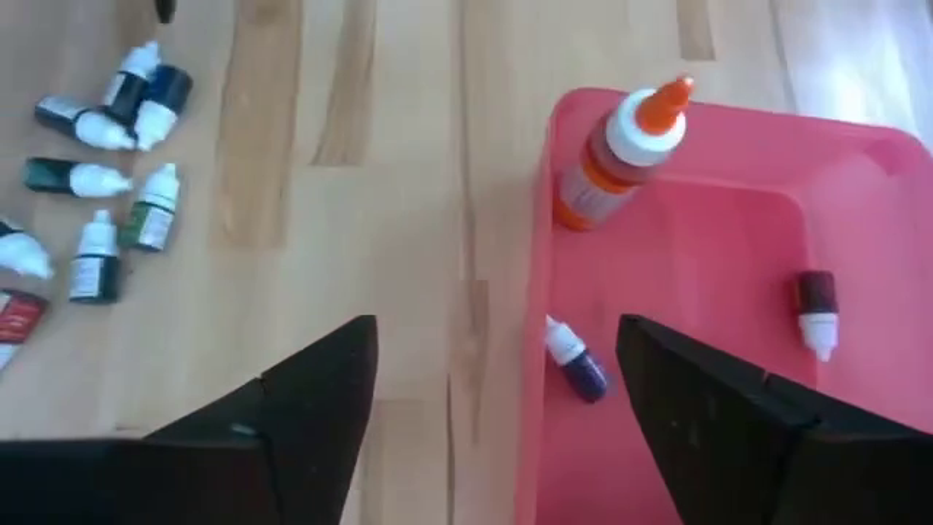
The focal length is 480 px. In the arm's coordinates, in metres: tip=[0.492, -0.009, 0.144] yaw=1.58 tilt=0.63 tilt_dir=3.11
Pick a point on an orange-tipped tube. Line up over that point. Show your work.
Orange-tipped tube: at (620, 153)
Spot straight below the gripper: (476, 374)
Gap right in the image ≈ 0.054 m
Gap up in the image ≈ 0.084 m
Image right, in the arm's axes = (cos(yaw), sin(yaw)) = (cos(1.58), sin(1.58)) = (-0.009, 1.000)
Image up, in the arm's axes = (-sin(yaw), cos(yaw)) = (-1.000, -0.009)
Move = gap right * image right + gap up * image up = 0.054 * (-0.009, 1.000) + 0.084 * (-1.000, -0.009) = (-0.084, 0.053) m
New position = tip + move = (0.492, -0.009) + (-0.084, 0.053) = (0.408, 0.044) m
Distance to move = sqrt((-0.084)^2 + 0.053^2) = 0.099 m
Already lined up (within 0.02 m)? 0.099 >= 0.02, so no
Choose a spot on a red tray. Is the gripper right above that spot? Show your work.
Red tray: at (700, 292)
Spot straight below the gripper: (476, 374)
Gap right in the image ≈ 0.129 m
Gap up in the image ≈ 0.046 m
Image right, in the arm's axes = (cos(yaw), sin(yaw)) = (cos(1.58), sin(1.58)) = (-0.009, 1.000)
Image up, in the arm's axes = (-sin(yaw), cos(yaw)) = (-1.000, -0.009)
Move = gap right * image right + gap up * image up = 0.129 * (-0.009, 1.000) + 0.046 * (-1.000, -0.009) = (-0.047, 0.129) m
New position = tip + move = (0.492, -0.009) + (-0.047, 0.129) = (0.445, 0.120) m
Distance to move = sqrt((-0.047)^2 + 0.129^2) = 0.137 m
Lined up (within 0.02 m)? 0.137 >= 0.02, so no
